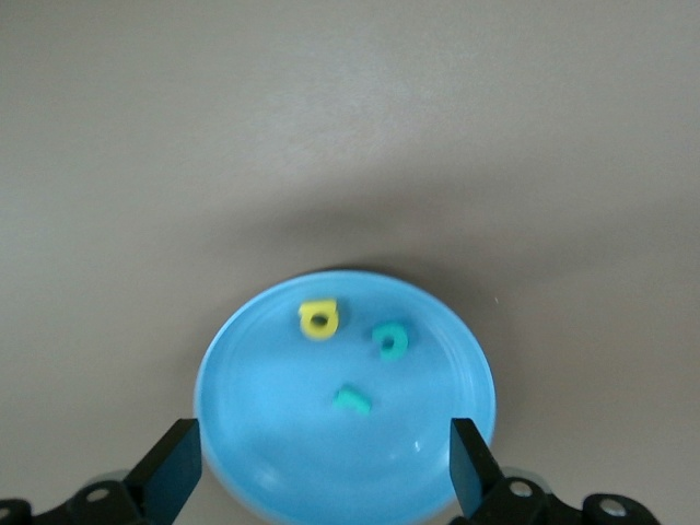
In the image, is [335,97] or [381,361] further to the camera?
[381,361]

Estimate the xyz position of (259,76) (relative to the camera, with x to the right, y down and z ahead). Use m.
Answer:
(-0.055, -0.112, 0.248)

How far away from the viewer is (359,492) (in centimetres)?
30.5

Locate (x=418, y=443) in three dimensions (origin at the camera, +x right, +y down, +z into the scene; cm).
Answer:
(4.6, 12.4, 29.7)

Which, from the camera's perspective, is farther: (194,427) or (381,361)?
(381,361)

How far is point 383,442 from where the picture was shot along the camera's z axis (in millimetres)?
298

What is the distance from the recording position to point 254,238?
27.1cm

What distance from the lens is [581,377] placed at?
0.293m

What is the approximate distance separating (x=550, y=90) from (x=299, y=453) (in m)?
0.289

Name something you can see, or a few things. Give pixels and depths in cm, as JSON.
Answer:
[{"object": "blue plate", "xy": [284, 436], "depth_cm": 29.9}]

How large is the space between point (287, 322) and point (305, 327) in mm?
14

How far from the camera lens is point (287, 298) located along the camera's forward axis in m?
0.267

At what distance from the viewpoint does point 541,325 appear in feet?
0.932

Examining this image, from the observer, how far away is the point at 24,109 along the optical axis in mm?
253

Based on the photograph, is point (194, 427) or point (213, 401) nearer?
point (194, 427)

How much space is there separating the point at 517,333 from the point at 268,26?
0.809 feet

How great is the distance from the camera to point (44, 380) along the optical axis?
0.970 ft

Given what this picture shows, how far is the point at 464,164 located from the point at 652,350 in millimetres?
185
